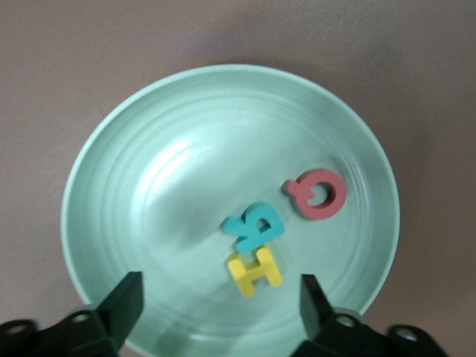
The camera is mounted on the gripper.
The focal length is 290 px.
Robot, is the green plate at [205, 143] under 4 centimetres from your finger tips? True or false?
False
